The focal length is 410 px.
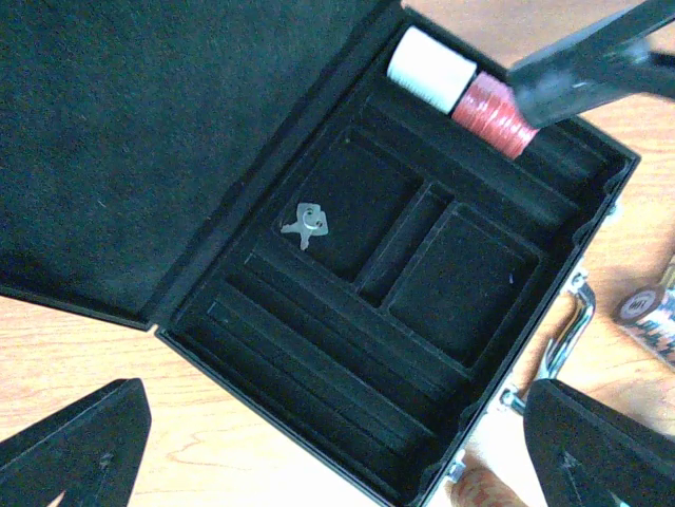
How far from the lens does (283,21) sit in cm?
23.6

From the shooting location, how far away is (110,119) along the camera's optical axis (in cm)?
18.1

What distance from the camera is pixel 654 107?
0.331m

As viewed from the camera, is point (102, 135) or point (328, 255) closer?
point (102, 135)

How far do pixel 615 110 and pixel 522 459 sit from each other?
28.1 cm

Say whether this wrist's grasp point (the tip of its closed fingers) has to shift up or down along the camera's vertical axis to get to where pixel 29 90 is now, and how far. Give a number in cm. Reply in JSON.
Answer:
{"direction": "up", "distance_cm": 9.5}

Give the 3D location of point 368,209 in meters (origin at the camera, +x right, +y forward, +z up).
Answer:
(0.026, 0.307, 0.034)

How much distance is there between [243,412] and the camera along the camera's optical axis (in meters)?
0.292

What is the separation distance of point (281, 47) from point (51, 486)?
24.3 cm

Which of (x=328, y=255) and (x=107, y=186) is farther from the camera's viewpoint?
(x=328, y=255)

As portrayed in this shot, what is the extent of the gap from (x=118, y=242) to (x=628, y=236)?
35.6 cm

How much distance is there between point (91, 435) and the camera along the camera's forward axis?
0.239ft

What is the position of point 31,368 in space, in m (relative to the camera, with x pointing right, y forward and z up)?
(-0.218, 0.294, -0.081)

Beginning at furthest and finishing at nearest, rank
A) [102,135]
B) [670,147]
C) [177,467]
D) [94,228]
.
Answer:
[670,147] > [177,467] > [94,228] > [102,135]

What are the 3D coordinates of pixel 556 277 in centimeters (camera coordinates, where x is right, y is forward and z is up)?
(14.6, 26.8, -1.4)

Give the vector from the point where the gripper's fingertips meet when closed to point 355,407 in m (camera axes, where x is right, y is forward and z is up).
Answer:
(0.014, 0.178, -0.066)

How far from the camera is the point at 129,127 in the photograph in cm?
19.1

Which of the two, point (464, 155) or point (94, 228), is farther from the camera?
point (464, 155)

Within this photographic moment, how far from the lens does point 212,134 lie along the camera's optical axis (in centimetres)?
23.7

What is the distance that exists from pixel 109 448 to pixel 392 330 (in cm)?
21.9

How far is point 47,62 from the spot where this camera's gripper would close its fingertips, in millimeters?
161

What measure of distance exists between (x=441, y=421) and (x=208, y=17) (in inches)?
10.62

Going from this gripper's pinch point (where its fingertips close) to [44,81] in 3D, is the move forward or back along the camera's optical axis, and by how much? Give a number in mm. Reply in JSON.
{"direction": "forward", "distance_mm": 59}

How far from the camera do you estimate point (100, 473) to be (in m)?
0.080

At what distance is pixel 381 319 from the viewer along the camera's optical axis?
0.281 m

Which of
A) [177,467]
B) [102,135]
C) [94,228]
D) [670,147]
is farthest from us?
[670,147]

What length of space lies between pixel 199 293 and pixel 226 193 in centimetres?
6.7
